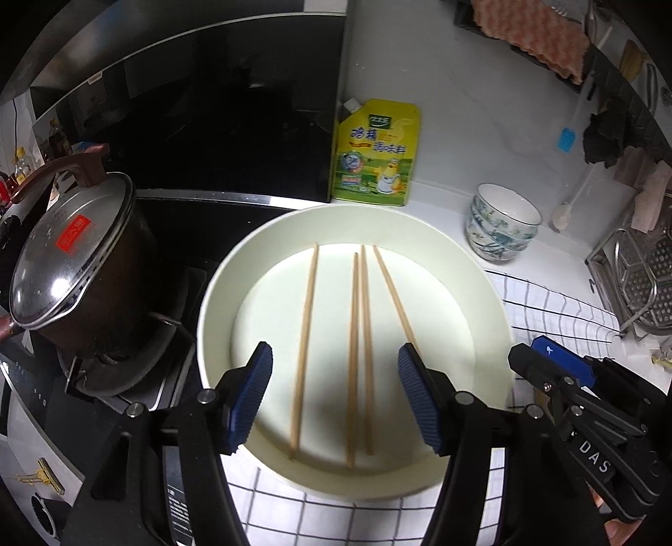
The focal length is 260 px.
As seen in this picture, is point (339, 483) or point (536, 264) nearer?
point (339, 483)

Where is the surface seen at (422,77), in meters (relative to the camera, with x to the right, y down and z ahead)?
(0.126, -0.298, 0.273)

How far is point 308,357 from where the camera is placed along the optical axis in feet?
0.786

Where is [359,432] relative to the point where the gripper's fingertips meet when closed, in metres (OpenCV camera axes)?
(0.021, 0.099, 0.071)

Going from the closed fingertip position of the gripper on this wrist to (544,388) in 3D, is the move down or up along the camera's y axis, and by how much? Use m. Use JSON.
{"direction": "down", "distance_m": 0.025}

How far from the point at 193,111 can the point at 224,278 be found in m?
0.278

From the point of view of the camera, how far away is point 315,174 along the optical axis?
0.356 metres

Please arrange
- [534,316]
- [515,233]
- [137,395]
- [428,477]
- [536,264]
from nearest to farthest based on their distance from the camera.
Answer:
[428,477] → [137,395] → [515,233] → [534,316] → [536,264]

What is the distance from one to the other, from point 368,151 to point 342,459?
405 mm

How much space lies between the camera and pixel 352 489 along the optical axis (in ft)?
0.469

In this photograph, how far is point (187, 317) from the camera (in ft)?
0.814

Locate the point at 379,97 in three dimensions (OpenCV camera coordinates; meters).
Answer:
(0.067, -0.279, 0.313)

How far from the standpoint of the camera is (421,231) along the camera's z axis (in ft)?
0.952

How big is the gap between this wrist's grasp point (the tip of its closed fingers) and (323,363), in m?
0.116

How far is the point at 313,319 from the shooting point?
10.38 inches

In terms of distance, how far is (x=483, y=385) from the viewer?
218 millimetres

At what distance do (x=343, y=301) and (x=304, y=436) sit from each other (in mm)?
146

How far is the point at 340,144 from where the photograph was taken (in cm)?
36.1

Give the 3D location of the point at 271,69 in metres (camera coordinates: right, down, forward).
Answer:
(-0.079, -0.262, 0.230)

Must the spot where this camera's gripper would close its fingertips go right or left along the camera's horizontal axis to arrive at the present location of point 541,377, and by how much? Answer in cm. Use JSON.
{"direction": "right", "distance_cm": 11.6}

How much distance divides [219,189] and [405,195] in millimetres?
323

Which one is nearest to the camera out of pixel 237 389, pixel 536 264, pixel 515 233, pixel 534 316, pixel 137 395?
pixel 237 389

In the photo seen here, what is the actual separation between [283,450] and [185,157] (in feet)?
1.457

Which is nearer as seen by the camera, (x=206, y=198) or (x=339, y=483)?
(x=339, y=483)

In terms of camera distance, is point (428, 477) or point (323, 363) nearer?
point (428, 477)

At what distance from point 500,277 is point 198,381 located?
0.420 meters

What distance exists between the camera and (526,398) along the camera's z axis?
246 mm
